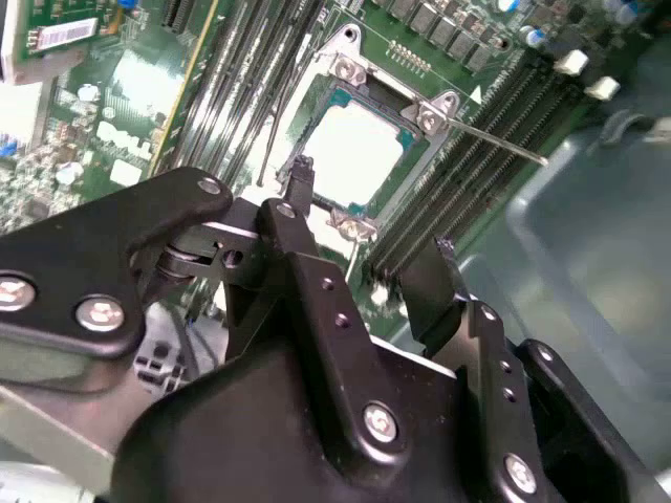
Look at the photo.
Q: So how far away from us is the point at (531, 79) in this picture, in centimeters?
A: 21.8 centimeters
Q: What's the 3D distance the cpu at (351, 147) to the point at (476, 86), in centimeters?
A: 7.4 centimeters
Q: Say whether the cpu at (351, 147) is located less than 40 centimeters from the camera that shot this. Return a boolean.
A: true
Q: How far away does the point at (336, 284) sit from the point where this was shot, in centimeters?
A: 8.8 centimeters
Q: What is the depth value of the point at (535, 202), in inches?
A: 9.0 inches
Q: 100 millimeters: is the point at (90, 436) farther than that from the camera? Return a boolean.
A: false
